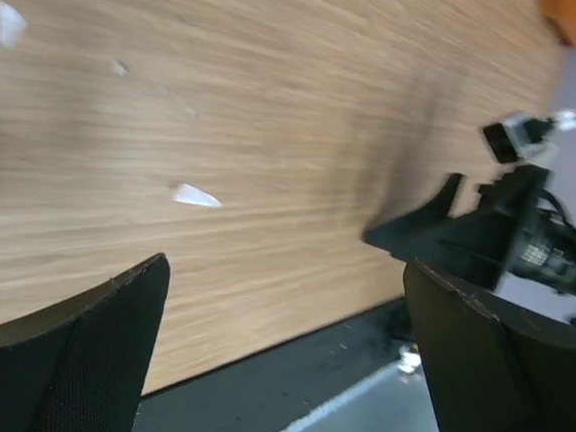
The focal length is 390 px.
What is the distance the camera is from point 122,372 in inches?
4.36

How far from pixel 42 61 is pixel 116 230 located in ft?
0.299

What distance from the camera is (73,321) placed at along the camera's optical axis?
8.8cm

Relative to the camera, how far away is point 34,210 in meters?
0.193

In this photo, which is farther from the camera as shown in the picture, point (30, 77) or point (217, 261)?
point (217, 261)

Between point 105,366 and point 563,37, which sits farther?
point 563,37

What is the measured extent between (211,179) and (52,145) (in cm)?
9.3

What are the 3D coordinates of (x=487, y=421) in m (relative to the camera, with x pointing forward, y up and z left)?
(0.088, -0.047, -0.046)

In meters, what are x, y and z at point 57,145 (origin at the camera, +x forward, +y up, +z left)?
(0.191, 0.034, 0.111)

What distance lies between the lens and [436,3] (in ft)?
1.163

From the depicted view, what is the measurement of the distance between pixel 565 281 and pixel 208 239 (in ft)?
0.990

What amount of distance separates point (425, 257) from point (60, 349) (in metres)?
0.263

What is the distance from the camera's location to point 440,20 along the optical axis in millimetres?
368

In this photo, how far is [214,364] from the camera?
12.27 inches

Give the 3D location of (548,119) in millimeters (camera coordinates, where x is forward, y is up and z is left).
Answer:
(330, 83, -225)

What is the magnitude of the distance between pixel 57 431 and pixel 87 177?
150mm

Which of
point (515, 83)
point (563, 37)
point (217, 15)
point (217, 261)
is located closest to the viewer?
point (217, 15)

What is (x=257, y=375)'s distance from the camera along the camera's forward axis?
348mm

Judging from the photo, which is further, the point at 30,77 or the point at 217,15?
the point at 217,15

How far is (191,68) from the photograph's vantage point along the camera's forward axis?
22.3cm

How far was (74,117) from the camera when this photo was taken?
0.628 ft

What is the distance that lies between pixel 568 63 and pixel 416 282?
2.367 feet

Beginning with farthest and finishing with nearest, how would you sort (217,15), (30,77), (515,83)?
(515,83)
(217,15)
(30,77)
